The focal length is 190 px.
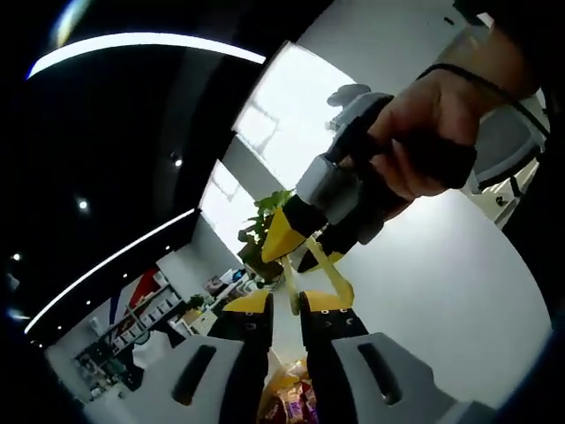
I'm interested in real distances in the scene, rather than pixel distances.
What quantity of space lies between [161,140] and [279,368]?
9.136 ft

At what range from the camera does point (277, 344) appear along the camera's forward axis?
0.33m

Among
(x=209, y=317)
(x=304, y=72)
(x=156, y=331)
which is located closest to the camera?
(x=156, y=331)

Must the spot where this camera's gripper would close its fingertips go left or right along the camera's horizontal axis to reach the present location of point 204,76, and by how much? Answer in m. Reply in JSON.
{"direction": "left", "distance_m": 1.030}

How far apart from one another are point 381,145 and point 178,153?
310.7 centimetres

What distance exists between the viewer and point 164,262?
4.09 metres

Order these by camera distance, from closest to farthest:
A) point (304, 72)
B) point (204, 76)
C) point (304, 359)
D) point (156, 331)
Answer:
1. point (304, 359)
2. point (156, 331)
3. point (204, 76)
4. point (304, 72)

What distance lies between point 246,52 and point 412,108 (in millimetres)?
2164

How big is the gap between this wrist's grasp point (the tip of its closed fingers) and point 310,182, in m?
0.07

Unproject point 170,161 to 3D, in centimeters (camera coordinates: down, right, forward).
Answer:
(-77.9, -187.4, 247.3)

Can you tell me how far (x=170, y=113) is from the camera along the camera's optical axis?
5.878 feet

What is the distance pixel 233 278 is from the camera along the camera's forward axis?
125.45 inches

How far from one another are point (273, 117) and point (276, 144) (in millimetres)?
391

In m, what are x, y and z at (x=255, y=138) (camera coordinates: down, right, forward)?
(-1.084, -0.489, 2.639)

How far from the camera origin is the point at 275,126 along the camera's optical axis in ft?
7.91

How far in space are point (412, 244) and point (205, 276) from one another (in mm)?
5212

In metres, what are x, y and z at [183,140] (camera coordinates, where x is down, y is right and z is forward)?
(-1.057, -1.585, 2.346)

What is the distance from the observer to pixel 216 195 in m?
3.62

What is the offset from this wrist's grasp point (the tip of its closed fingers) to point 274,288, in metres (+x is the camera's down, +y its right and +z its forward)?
(0.305, -0.056, 0.664)

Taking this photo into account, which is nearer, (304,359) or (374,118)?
(374,118)

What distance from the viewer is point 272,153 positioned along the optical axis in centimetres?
260.9

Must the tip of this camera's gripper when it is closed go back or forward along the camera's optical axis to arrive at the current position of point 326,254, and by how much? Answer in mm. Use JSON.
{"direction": "forward", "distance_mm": 36}

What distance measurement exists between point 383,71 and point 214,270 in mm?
5714

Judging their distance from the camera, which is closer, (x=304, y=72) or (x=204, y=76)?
(x=204, y=76)

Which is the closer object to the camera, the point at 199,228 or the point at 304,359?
the point at 304,359

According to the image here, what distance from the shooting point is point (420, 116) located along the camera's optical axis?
71 millimetres

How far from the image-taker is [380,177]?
0.11 meters
